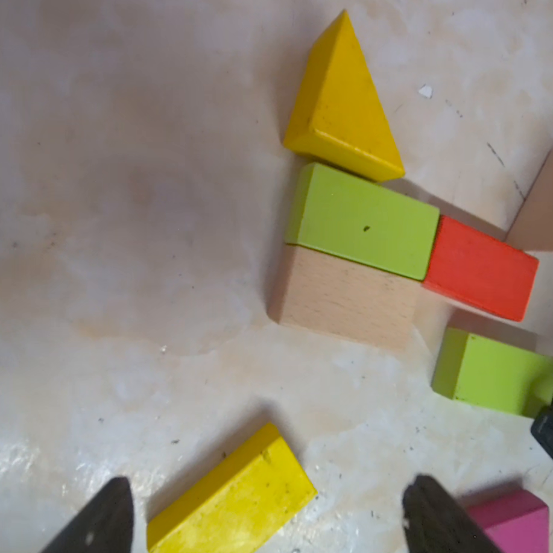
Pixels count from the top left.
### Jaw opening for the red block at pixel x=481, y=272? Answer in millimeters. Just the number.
30

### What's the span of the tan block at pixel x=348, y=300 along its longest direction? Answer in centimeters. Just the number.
6.1

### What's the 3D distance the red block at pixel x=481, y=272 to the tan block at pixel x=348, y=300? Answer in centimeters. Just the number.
6.6

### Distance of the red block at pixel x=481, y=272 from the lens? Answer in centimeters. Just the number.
18.1

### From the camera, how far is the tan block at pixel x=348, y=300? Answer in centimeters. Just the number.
16.2

